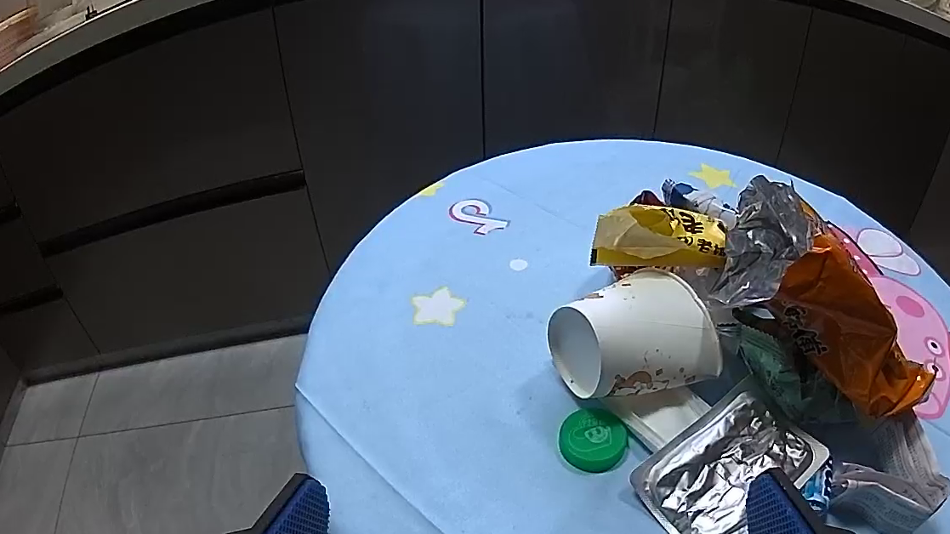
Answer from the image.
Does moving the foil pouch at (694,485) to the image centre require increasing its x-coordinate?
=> No
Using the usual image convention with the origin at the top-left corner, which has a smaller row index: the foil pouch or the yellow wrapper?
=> The yellow wrapper
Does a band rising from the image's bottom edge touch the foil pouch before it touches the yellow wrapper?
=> Yes
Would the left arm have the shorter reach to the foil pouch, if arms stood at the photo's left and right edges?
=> No
